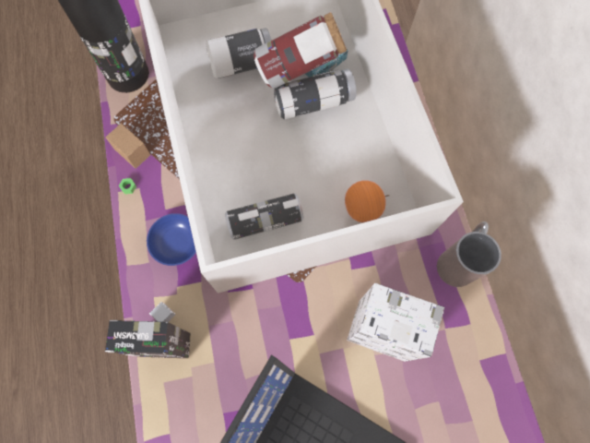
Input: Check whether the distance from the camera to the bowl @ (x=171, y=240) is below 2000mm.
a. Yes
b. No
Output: a. Yes
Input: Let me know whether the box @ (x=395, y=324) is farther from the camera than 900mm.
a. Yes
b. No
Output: b. No
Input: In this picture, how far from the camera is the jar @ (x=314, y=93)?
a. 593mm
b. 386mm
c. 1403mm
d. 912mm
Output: d. 912mm
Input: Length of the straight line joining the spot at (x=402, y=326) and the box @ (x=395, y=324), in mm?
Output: 9mm.
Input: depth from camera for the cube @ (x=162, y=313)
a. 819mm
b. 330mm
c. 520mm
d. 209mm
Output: a. 819mm
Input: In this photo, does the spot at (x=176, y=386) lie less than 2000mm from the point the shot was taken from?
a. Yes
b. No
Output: a. Yes
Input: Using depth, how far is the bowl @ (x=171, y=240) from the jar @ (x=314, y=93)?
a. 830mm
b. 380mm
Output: b. 380mm
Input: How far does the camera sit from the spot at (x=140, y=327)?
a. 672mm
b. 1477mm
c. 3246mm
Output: a. 672mm
